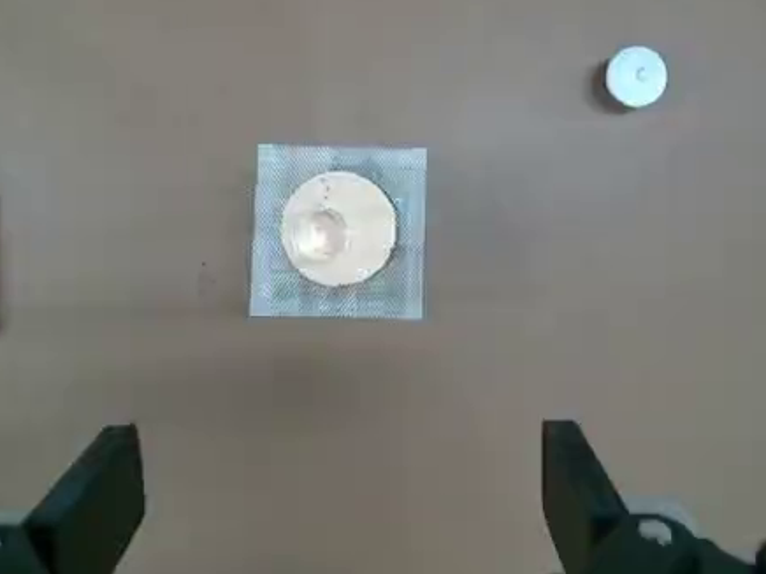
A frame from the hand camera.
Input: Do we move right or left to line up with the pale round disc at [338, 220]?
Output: Left
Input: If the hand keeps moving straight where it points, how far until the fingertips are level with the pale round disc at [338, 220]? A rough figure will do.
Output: 34 cm
